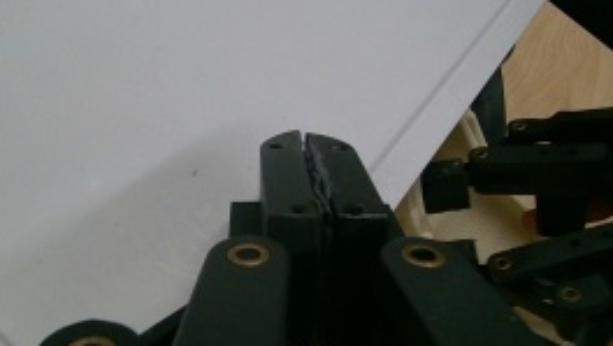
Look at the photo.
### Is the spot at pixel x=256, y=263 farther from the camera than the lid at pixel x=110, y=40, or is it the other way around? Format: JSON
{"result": "lid at pixel x=110, y=40"}

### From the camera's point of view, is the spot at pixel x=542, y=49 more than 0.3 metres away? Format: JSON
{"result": true}

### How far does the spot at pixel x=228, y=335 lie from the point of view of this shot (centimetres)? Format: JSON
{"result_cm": 5.5}

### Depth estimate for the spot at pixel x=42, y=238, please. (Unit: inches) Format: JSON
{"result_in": 3.6}

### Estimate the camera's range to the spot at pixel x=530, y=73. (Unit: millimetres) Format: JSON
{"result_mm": 452}

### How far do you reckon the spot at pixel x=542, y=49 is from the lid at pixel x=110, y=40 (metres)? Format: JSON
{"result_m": 0.448}

